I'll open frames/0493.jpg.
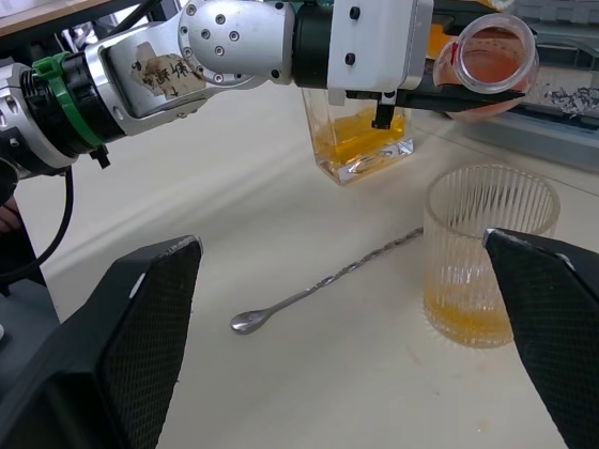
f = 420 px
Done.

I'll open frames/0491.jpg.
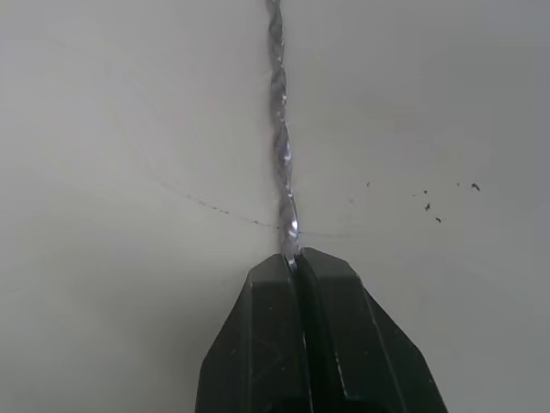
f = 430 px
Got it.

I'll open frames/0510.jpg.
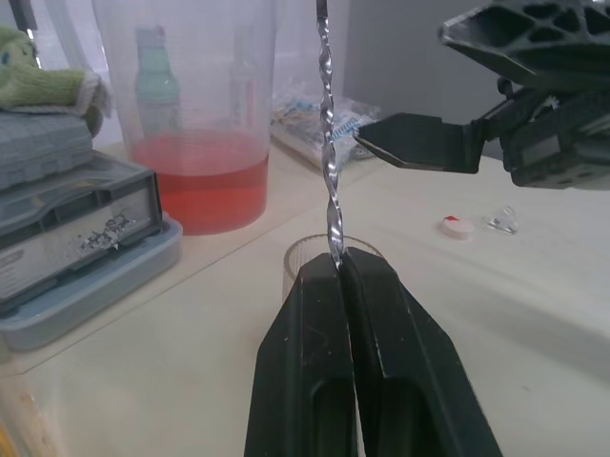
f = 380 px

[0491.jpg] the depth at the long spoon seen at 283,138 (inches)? 4.3 in
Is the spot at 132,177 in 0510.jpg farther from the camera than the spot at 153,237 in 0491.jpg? Yes
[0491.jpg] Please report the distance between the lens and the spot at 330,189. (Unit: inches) 4.1 in
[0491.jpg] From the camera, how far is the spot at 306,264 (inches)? 3.5 in
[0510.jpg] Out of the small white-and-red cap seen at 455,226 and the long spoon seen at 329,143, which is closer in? The long spoon
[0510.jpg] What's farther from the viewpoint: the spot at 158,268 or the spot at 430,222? The spot at 430,222
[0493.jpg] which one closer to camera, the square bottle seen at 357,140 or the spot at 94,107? The spot at 94,107
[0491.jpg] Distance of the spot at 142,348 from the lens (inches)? 3.4 in
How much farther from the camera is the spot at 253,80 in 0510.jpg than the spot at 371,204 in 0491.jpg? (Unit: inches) 11.1 in
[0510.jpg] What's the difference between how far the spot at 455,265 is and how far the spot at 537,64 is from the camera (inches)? 11.5 in
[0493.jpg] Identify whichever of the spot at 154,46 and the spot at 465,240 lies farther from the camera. The spot at 154,46
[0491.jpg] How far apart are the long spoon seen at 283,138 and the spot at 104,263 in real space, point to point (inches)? 2.1 in
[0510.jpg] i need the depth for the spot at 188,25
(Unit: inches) 12.6 in
